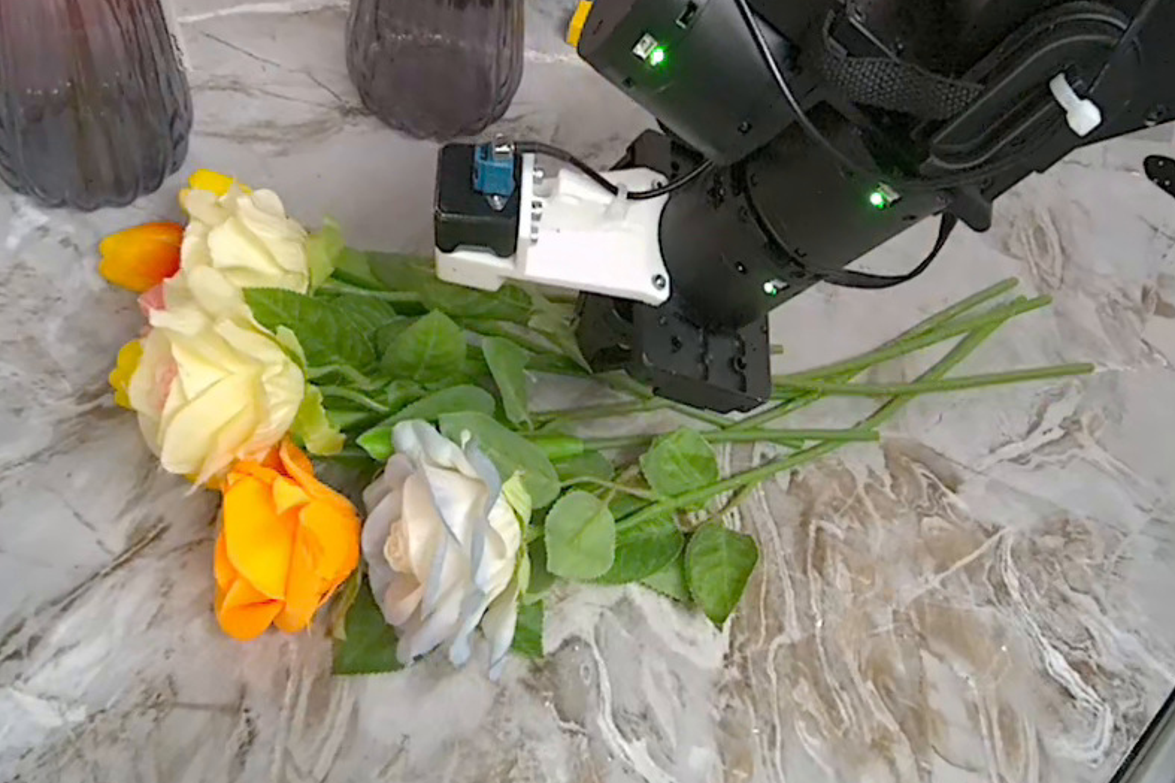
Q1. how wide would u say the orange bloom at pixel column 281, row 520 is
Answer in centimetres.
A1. 5.0 cm

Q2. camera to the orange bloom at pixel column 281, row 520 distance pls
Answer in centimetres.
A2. 37.9 cm

